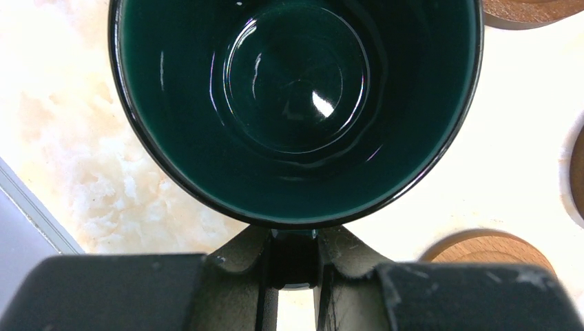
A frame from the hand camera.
**Question:** How much distance separates the camera from the spot at pixel (275, 214)?
**Answer:** about 86 millimeters

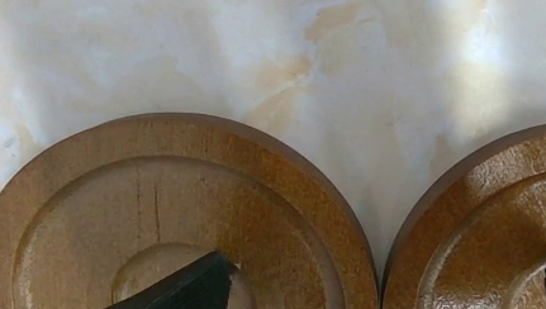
**Question:** How much distance separates the camera from the spot at pixel (265, 23)?
**Answer:** about 141 millimeters

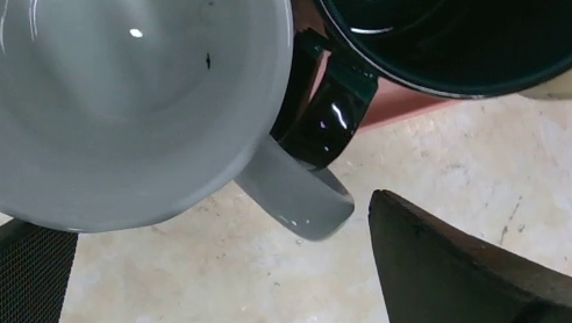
**Question:** How much distance separates the camera from the spot at pixel (462, 281)?
**Answer:** about 99 millimeters

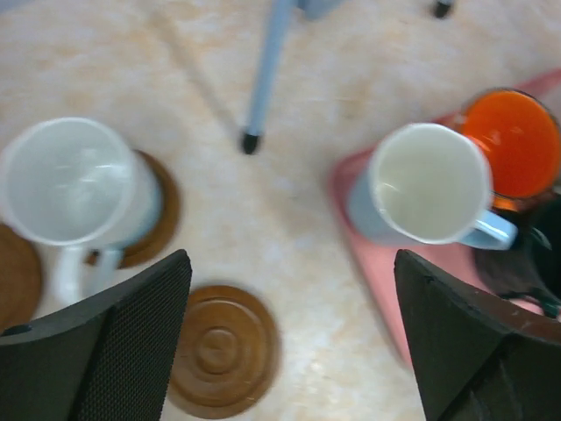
**Question:** How much distance separates the camera from the spot at pixel (387, 380)?
**Answer:** about 335 millimeters

